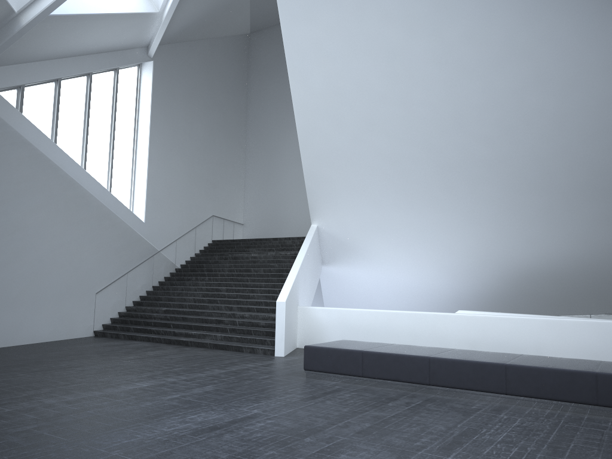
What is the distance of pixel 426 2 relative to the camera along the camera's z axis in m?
10.3

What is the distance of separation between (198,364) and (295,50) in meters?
7.72

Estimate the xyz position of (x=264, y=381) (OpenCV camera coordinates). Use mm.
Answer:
(-702, 2570, 8956)

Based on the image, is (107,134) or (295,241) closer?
(107,134)

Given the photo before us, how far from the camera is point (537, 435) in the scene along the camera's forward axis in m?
5.96

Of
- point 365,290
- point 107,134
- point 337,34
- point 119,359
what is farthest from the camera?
point 365,290

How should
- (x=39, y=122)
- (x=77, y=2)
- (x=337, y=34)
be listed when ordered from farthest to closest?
(x=39, y=122), (x=77, y=2), (x=337, y=34)

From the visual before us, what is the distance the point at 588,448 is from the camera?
5523 millimetres

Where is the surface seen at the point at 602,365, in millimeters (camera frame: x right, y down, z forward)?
(4317, 1978, 7710)

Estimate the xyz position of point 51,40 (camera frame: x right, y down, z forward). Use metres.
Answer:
(-6.33, -4.68, 13.17)

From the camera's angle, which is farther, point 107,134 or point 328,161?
point 107,134

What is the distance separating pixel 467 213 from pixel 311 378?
685 cm

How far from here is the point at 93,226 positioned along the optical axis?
1590 centimetres

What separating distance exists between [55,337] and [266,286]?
6.10m

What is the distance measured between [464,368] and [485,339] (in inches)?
151

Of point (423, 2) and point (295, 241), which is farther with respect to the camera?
point (295, 241)

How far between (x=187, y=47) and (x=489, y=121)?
557 inches

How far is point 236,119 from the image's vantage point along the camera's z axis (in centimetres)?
2602

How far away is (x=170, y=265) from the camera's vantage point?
65.8 feet

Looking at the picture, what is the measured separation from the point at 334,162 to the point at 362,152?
1.16m

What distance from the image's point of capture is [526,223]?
42.8 feet

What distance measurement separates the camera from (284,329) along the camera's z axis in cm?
1226

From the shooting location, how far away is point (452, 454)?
5.22 meters
